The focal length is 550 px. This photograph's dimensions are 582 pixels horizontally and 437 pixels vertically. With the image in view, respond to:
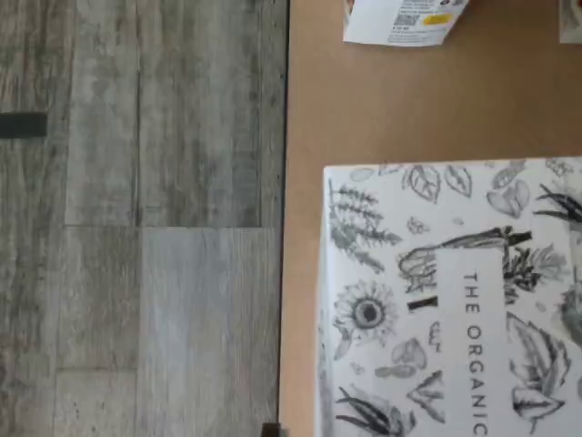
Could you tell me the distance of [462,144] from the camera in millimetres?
317

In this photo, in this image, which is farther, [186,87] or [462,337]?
[186,87]

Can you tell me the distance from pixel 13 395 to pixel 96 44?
0.248m

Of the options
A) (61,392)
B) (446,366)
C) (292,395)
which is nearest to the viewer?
(446,366)

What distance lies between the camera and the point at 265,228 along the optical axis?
15.14 inches

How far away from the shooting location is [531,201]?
0.130 m

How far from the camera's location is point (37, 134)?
0.387 metres

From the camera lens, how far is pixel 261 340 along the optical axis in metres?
0.376

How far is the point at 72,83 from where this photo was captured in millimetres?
392

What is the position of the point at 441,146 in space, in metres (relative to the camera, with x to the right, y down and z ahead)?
(0.082, -0.047, 0.317)

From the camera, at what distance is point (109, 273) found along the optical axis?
14.85 inches

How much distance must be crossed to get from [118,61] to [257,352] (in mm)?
228

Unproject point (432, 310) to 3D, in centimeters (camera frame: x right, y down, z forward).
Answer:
(3.1, 1.9, 12.7)

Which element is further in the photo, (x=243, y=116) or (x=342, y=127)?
(x=243, y=116)

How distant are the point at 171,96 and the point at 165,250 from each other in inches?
4.35

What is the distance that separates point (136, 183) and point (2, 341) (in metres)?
0.138

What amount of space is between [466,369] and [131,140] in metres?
0.321

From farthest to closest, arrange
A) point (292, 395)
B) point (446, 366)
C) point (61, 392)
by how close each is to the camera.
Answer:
point (61, 392), point (292, 395), point (446, 366)

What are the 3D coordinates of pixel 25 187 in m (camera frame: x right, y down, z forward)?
(-0.189, -0.029, 0.383)

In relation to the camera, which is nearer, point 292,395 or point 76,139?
point 292,395

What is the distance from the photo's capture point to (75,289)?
375mm

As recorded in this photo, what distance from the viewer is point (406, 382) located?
0.125 metres

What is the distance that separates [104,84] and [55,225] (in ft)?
0.345
